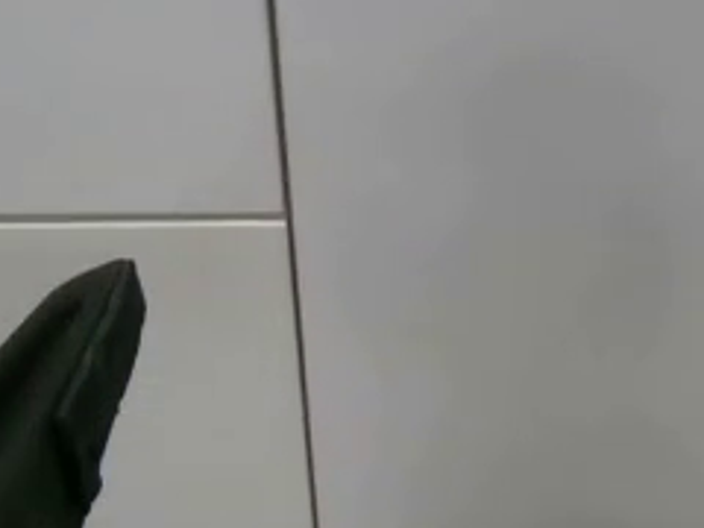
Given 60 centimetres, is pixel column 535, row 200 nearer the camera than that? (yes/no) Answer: Yes
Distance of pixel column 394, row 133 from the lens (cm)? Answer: 32.2 centimetres
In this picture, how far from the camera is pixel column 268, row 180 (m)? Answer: 0.334 metres
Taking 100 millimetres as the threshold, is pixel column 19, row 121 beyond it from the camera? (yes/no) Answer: Yes
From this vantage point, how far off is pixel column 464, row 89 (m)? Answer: 0.312 metres
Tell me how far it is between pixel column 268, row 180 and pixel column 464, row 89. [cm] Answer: 7.4 centimetres
